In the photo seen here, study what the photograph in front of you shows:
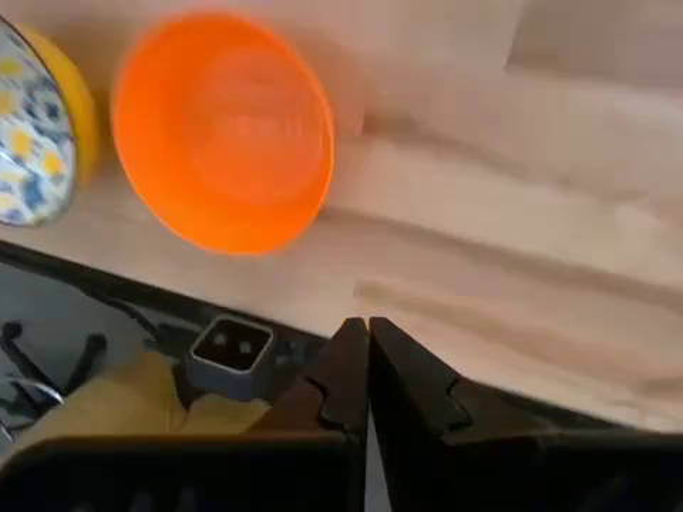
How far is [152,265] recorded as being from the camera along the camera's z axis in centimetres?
33.0

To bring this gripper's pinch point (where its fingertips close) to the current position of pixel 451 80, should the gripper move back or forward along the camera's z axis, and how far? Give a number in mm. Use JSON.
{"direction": "forward", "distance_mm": 115}

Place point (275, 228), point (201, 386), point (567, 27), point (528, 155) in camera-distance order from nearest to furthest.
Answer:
point (567, 27) < point (528, 155) < point (275, 228) < point (201, 386)

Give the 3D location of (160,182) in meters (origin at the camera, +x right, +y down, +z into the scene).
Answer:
(-0.103, -0.041, 0.257)

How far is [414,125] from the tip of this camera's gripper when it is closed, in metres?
0.16

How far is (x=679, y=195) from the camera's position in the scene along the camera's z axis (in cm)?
21.9

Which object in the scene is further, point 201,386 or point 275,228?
point 201,386

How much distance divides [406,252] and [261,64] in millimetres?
130

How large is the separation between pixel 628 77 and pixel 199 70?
206 mm

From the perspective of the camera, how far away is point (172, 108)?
250mm

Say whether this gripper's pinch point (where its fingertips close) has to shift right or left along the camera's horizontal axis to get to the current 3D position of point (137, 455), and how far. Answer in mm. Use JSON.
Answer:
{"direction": "left", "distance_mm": 23}

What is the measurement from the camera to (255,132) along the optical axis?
25.9 cm

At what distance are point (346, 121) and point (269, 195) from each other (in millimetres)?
62

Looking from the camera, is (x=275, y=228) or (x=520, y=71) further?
(x=275, y=228)

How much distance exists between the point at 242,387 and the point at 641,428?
0.783ft

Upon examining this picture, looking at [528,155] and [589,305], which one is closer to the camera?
[528,155]

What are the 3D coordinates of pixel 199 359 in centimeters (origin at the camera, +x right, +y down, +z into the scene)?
(-8.7, 6.3, 28.0)

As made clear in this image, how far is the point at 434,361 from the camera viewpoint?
0.08 m

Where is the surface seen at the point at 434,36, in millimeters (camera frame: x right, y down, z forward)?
(44, -104, 218)

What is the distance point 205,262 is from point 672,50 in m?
0.28

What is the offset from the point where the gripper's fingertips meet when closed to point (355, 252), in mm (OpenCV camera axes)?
(0, -21, 172)

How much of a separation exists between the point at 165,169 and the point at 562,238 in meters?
0.22

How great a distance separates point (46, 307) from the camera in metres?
1.55

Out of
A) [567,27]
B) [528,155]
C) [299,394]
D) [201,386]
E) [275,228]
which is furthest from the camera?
[201,386]

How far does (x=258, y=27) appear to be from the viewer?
7.97 inches

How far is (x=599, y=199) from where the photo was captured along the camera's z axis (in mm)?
229

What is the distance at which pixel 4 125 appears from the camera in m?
0.29
